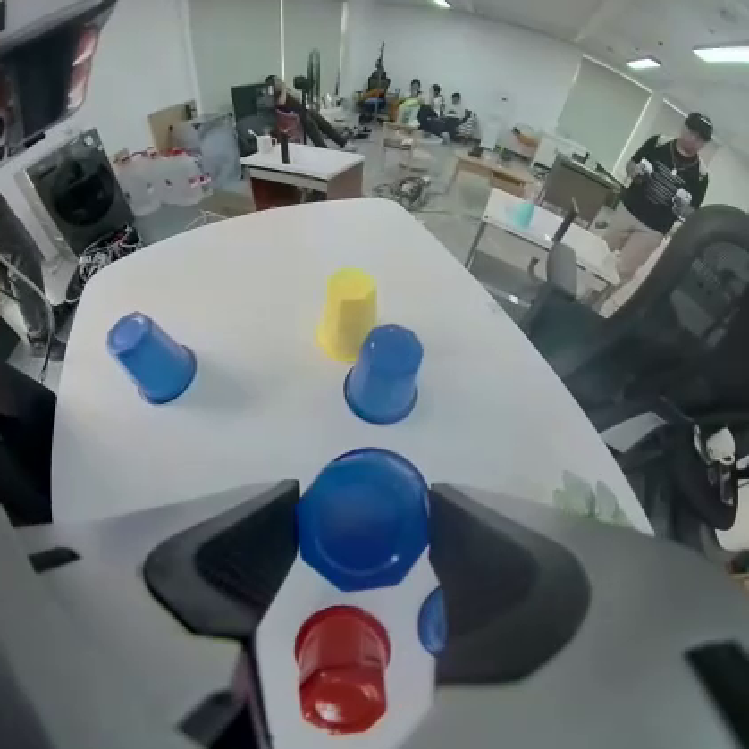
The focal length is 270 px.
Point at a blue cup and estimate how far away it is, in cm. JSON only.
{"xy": [163, 369], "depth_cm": 21.7}
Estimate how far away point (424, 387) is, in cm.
27.4
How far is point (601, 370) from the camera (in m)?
0.489
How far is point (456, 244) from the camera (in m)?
2.240
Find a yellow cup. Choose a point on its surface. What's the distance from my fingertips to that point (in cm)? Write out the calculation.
Where the fingertips would meet: pixel (347, 479), depth ≈ 10.7 cm
Yellow cup: pixel (349, 304), depth ≈ 23.0 cm
Ahead = object depth - fingertip depth = 23.0 - 10.7 = 12.3 cm
Right of the fingertips ≈ -0.6 cm
Down from the fingertips ≈ -9.5 cm
Total distance = √(ahead² + right² + down²) = √(12.3² + (-0.6)² + (-9.5)²) = 15.6 cm
